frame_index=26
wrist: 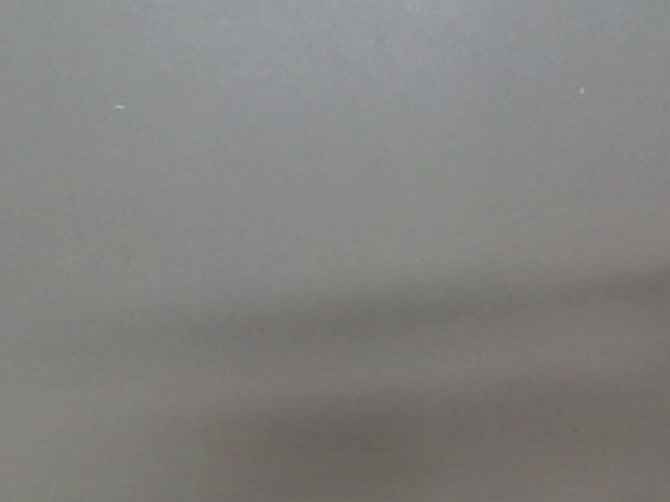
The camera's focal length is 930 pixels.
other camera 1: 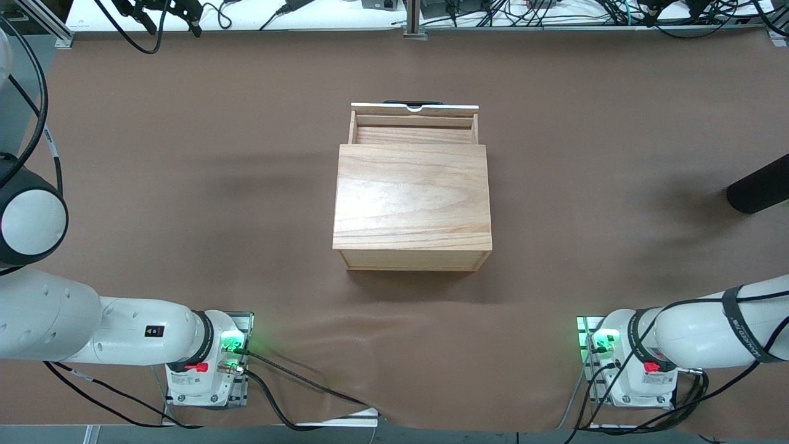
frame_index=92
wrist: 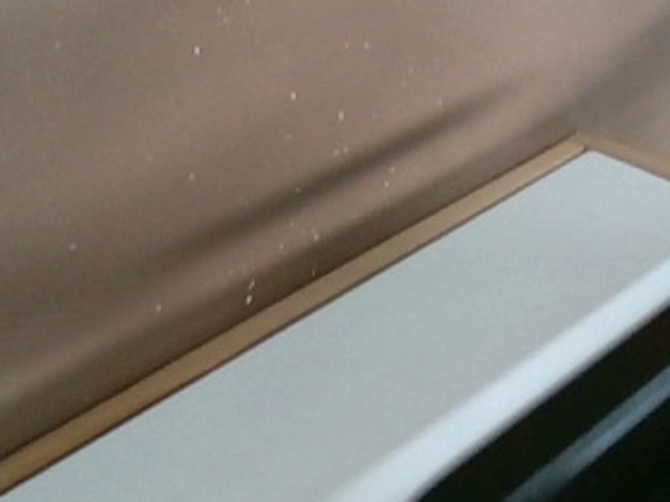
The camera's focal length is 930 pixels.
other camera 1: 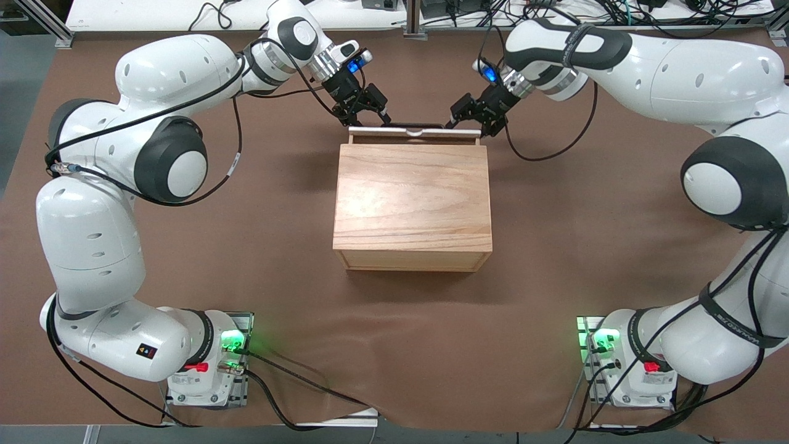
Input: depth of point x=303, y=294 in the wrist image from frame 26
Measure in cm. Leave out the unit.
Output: 58.7
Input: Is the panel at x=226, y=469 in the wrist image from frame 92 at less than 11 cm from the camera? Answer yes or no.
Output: No.
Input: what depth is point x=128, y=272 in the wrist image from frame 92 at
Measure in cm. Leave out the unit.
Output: 28.8
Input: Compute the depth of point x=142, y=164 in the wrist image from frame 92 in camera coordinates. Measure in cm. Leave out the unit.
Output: 27.6
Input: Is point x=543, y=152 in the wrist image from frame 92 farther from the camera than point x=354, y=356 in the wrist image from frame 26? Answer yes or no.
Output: No.
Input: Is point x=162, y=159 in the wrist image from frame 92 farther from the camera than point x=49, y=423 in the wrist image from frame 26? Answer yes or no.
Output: No.
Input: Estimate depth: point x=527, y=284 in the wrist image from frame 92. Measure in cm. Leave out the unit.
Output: 32.6
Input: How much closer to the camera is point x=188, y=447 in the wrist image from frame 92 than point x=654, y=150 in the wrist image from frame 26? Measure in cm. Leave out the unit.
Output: 28.4
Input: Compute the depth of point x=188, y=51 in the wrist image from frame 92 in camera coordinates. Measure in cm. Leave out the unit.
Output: 27.0
